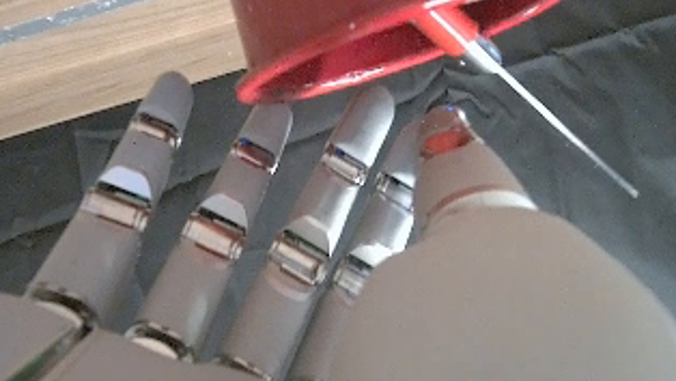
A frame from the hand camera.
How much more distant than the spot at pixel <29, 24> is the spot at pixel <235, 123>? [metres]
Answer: 0.281
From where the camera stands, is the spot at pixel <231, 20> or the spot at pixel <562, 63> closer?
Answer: spot at pixel <231, 20>
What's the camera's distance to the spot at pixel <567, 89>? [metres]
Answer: 0.583
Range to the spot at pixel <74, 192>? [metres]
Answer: 0.512
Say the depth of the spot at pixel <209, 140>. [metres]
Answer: 0.526
